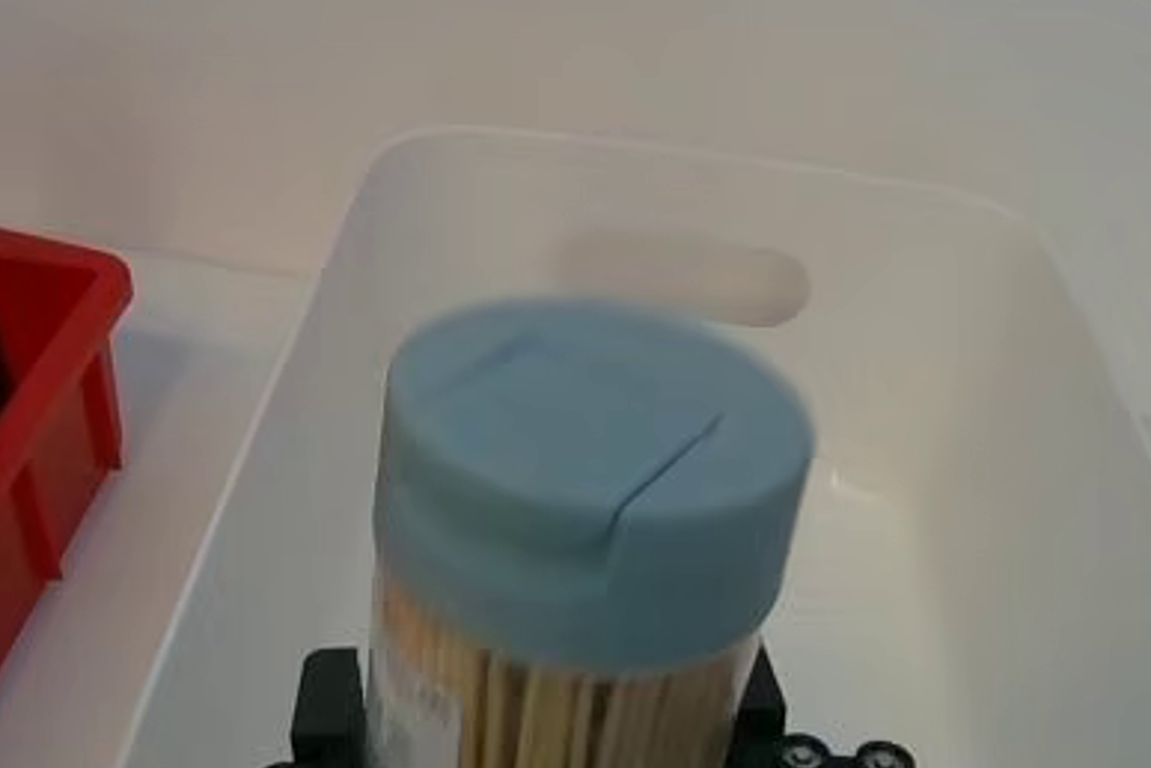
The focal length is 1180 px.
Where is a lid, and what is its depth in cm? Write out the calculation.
Location: (593, 465)
Edge pixels: (383, 456), (795, 515)
Size in the image = √((795 − 383)² + (515 − 456)²) = 416 px
Physical size ≈ 4.1 cm
Distance from the camera = focal length × physical size / size in the image = 1180 × 4.1 / 416 = 11.6 cm
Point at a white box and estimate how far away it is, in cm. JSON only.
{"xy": [997, 605], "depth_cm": 31.0}
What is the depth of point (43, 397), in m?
0.312
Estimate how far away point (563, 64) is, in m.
0.398
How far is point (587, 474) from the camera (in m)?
0.108
